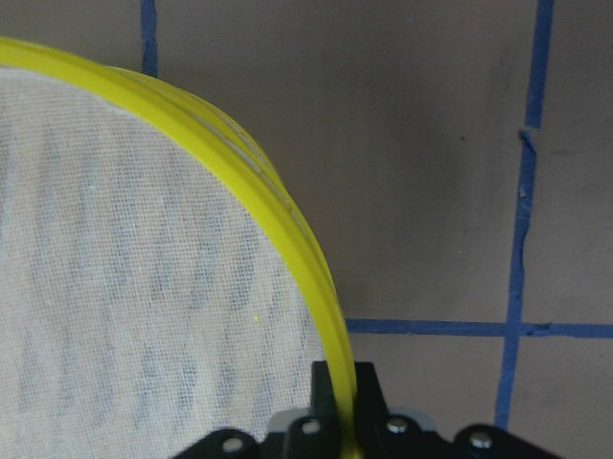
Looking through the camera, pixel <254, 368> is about 18.5cm away.
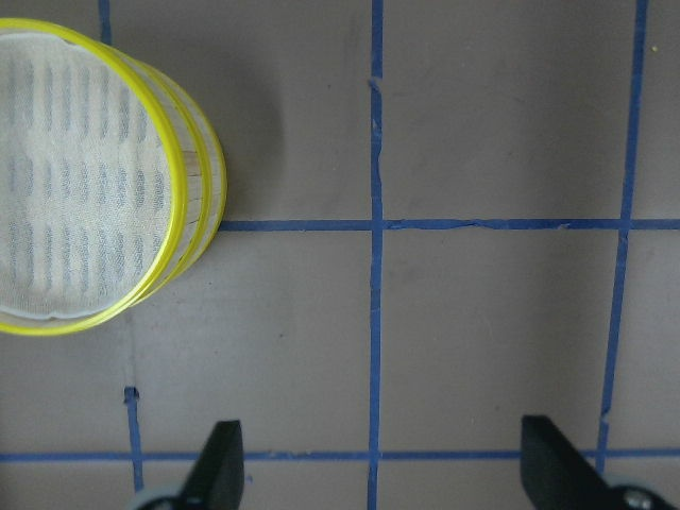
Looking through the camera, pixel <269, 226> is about 46.5cm away.
